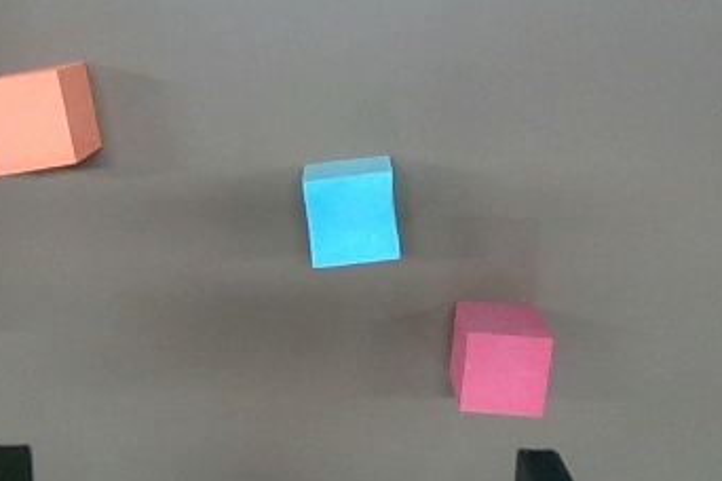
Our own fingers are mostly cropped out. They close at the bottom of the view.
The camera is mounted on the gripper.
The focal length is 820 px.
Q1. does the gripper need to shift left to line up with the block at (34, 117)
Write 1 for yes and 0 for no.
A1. 1

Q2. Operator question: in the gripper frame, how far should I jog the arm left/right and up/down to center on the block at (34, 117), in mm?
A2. 180 to the left, 57 up

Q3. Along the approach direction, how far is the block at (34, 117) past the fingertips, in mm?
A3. 367

